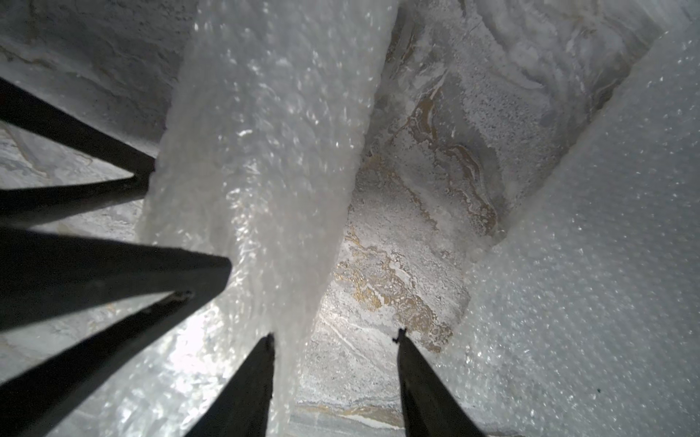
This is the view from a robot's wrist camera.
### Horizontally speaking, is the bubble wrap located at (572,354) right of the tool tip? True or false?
True.

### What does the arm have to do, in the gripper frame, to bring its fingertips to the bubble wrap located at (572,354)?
21.4 cm to the right / 12.1 cm down / 8.8 cm forward.

